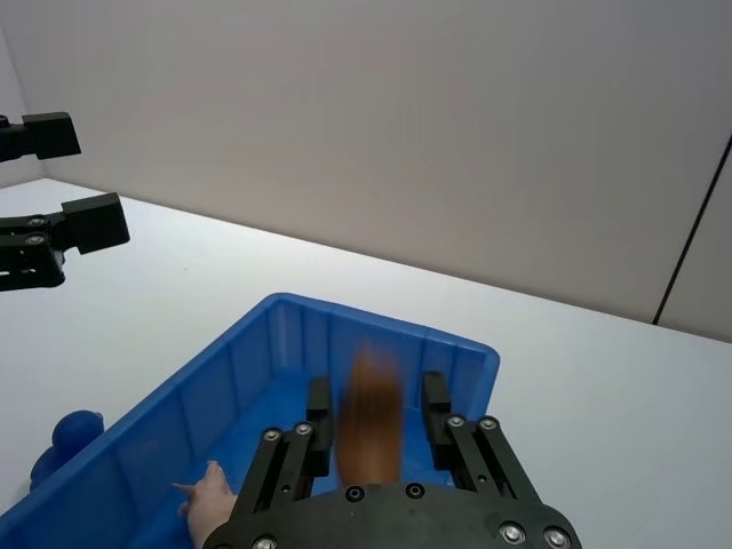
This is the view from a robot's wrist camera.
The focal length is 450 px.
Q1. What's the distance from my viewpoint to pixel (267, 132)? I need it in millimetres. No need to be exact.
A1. 564 millimeters

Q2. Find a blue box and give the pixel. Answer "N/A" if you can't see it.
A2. (378, 321)

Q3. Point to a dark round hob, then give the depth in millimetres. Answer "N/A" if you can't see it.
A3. N/A

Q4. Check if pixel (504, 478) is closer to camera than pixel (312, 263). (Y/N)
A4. Y

